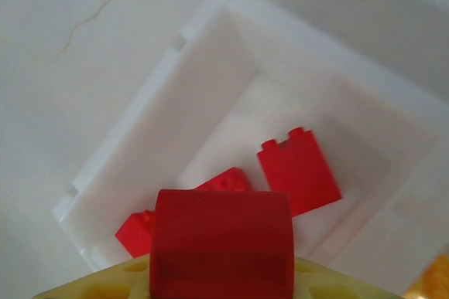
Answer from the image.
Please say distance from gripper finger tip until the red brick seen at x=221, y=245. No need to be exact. 0.03 meters.
